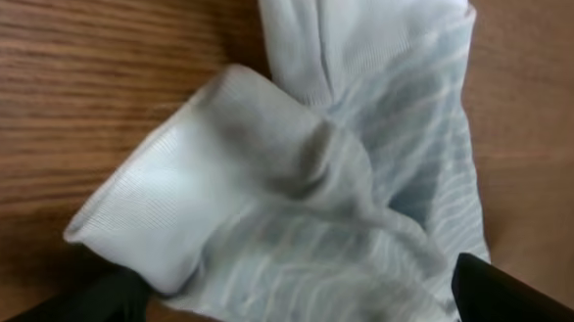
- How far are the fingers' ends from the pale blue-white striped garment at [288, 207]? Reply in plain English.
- About 21 mm.
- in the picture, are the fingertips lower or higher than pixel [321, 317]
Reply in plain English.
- In the picture, the fingertips appear higher than pixel [321, 317].
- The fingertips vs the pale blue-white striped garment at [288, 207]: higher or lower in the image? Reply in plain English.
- In the image, the fingertips appear lower than the pale blue-white striped garment at [288, 207].
